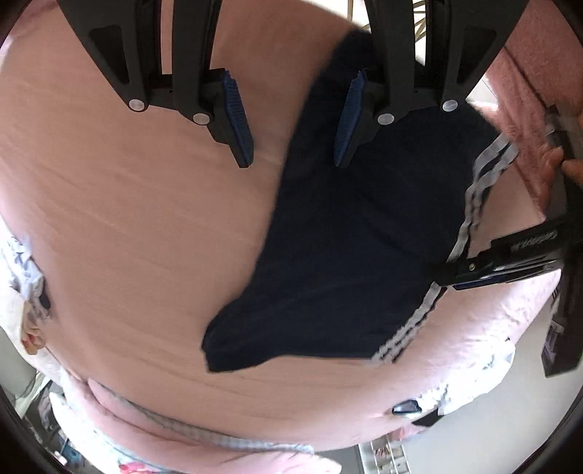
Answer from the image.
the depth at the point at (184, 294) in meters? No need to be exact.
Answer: 0.18 m
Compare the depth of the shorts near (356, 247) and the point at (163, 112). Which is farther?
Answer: the shorts near (356, 247)
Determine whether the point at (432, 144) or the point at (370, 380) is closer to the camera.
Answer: the point at (432, 144)
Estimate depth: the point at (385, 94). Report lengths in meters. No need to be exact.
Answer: 0.06 m
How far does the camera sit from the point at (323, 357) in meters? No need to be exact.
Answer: 0.24 m
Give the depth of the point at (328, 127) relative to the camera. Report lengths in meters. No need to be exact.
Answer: 0.13 m
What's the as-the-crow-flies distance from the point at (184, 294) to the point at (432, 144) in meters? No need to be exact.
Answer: 0.24 m
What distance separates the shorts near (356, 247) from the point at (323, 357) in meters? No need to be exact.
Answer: 0.16 m
